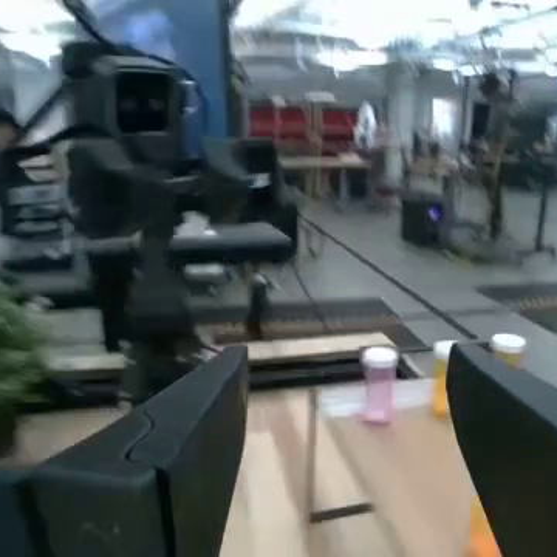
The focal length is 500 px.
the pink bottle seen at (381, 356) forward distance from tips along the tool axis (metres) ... 0.269
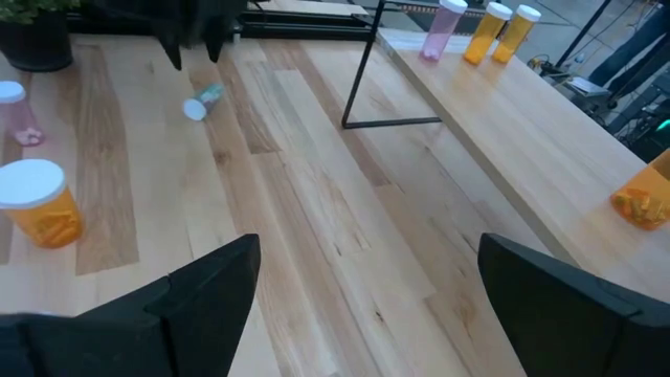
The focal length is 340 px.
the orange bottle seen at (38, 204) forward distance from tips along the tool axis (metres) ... 0.130
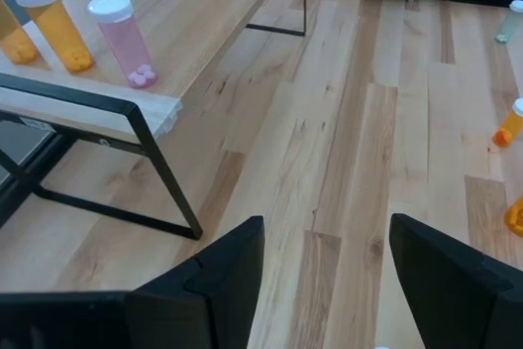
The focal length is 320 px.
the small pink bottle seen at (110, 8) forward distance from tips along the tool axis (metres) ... 0.134
